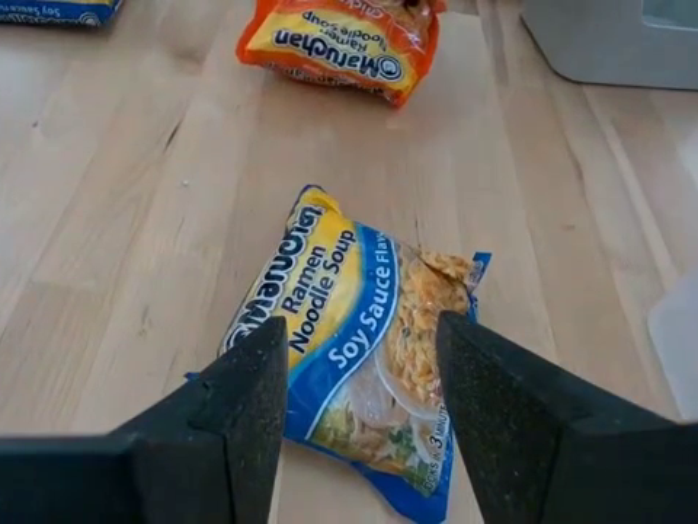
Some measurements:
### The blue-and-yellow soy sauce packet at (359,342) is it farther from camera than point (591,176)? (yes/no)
No

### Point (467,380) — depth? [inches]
3.6 in

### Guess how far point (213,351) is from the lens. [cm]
22.7 cm

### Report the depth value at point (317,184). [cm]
30.2 cm

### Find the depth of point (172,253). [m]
0.254 m

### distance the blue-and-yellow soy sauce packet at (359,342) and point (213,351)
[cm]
7.4 cm

